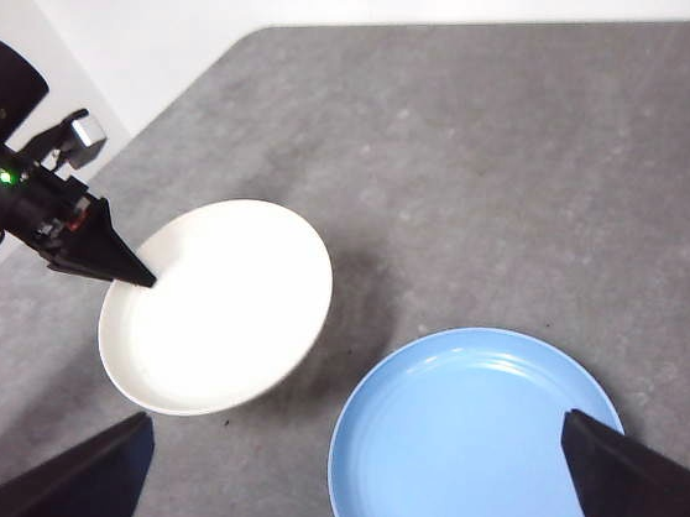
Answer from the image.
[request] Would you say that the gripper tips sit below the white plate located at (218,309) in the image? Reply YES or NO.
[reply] YES.
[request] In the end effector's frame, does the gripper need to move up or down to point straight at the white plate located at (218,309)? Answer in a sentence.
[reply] In the gripper's own frame, pointing straight at the white plate located at (218,309) requires the gripper to move down.
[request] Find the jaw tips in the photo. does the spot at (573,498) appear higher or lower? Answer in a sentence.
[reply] In the photo, the spot at (573,498) appears lower than the jaw tips.
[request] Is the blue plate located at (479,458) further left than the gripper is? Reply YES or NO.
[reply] NO
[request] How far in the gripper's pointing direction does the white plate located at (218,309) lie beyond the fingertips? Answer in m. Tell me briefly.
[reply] Estimated 0.328 m.
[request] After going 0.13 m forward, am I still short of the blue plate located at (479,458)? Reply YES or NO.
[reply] YES
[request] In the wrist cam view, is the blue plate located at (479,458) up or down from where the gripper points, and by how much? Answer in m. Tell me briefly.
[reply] 0.176 m down relative to the gripper axis.
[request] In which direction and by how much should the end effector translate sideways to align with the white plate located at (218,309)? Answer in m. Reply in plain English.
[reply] For the white plate located at (218,309): 0.117 m to the left.
